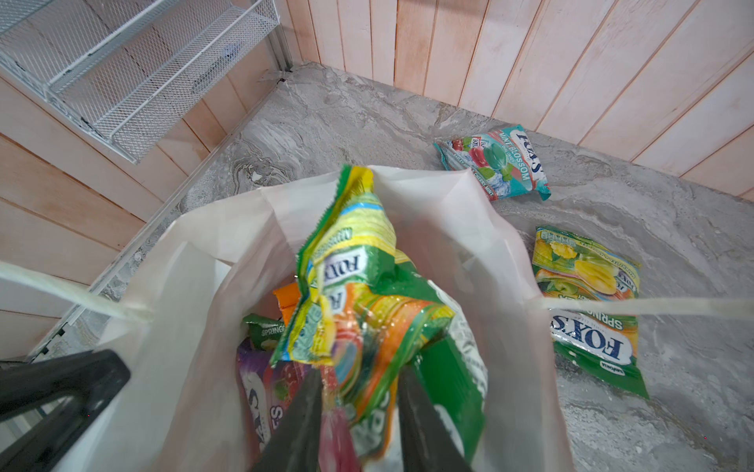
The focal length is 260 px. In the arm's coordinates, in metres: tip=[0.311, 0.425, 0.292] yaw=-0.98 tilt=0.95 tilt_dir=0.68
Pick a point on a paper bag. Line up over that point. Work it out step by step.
Paper bag: at (449, 205)
Going straight down, the gripper lands at: (356, 382)
Error right in the image ≈ 0.053 m
Error up in the image ≈ 0.087 m
Image right, in the arm's axes = (cos(yaw), sin(yaw)) = (cos(-0.98), sin(-0.98)) = (0.557, -0.830)
Image up, in the arm's axes = (-sin(yaw), cos(yaw)) = (0.830, 0.557)
Move = error right · image right + error up · image up = 0.053 · (0.557, -0.830) + 0.087 · (0.830, 0.557) = (0.102, 0.004) m
New position = tip + move = (0.311, 0.425) + (0.102, 0.004) = (0.413, 0.429) m
Distance to move = √(0.102² + 0.004²) = 0.102 m
Lined up already (within 0.02 m)? 0.102 ≥ 0.02, so no
